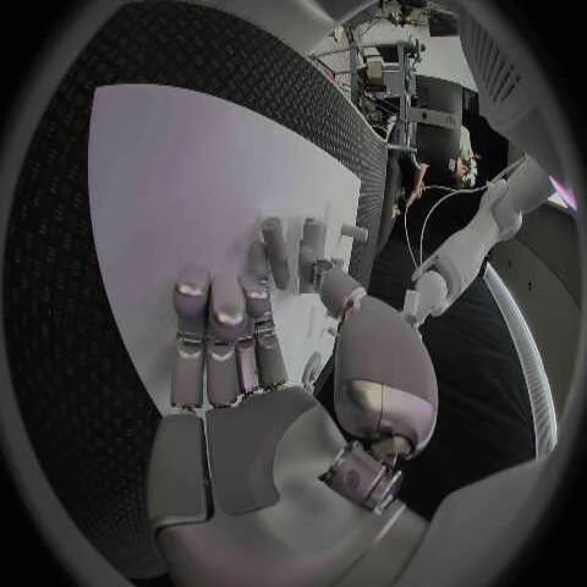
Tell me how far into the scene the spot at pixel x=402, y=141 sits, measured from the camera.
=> approximately 77 cm
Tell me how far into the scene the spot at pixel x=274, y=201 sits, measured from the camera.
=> approximately 13 cm
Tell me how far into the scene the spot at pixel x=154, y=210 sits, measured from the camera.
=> approximately 7 cm
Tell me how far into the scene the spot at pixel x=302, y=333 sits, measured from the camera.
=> approximately 25 cm
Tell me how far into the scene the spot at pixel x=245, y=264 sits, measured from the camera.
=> approximately 13 cm
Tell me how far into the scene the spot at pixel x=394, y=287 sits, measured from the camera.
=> approximately 159 cm
